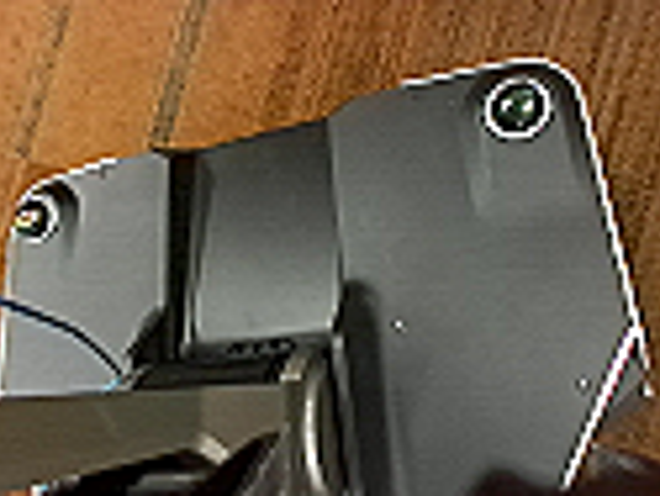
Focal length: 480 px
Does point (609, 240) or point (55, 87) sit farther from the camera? point (55, 87)
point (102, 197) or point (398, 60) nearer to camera point (102, 197)
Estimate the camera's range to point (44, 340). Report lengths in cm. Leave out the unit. 55.1
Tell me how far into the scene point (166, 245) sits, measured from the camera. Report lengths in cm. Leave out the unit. 50.7
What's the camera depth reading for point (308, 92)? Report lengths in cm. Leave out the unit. 76.0
